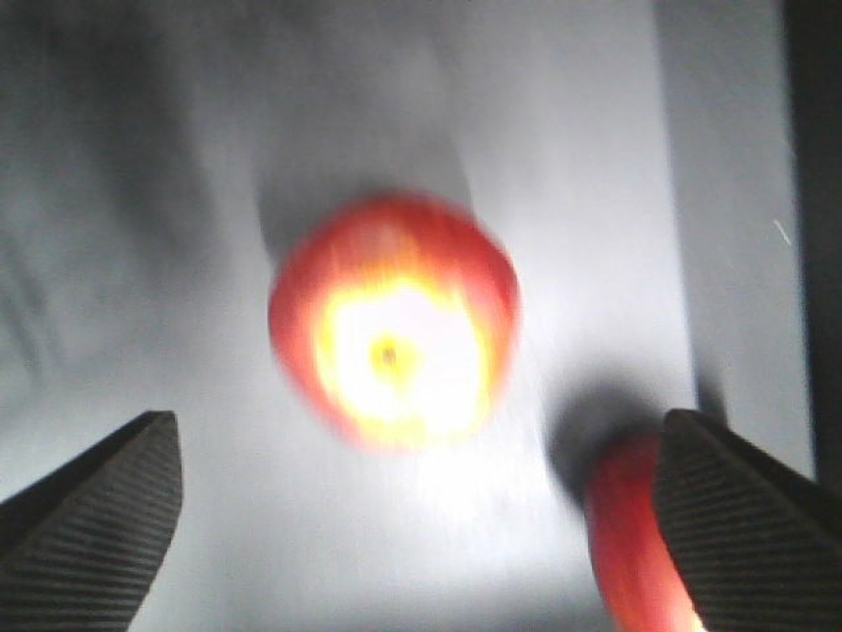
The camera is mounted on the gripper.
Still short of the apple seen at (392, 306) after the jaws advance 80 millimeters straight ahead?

No

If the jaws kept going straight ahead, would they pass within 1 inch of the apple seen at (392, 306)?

Yes

